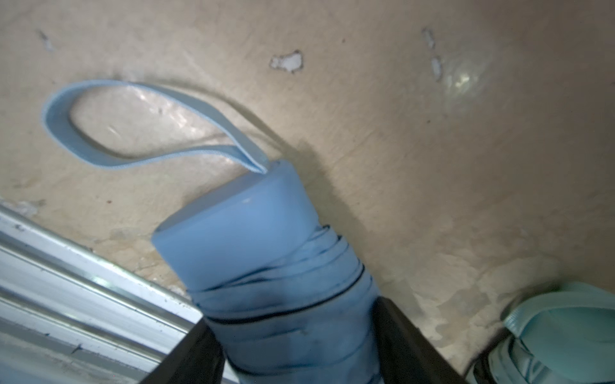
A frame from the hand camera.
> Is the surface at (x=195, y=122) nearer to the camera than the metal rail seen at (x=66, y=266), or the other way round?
The surface at (x=195, y=122) sits closer.
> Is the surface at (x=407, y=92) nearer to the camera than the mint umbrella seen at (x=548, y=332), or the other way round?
The surface at (x=407, y=92) sits closer.
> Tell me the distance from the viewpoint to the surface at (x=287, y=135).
It's about 8.1 cm away.
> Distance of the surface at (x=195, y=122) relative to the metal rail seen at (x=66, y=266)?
9.2 cm
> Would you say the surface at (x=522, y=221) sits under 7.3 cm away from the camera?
no
